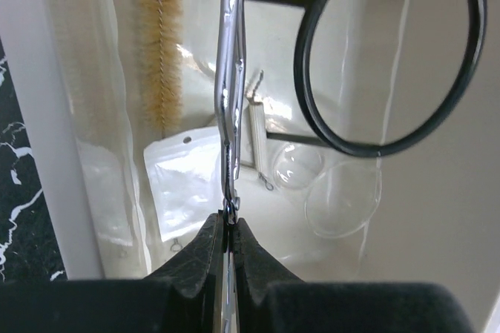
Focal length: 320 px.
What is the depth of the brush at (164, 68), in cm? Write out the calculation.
True size: about 2.4 cm
Endpoints: (142, 68), (179, 68)
Apparent size = 179 - 142 = 37 px
Distance from the camera = focal length * true size / apparent size = 320 * 2.4 / 37 = 20.8 cm
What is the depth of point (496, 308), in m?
0.18
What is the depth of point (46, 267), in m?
0.26
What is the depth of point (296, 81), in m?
0.12
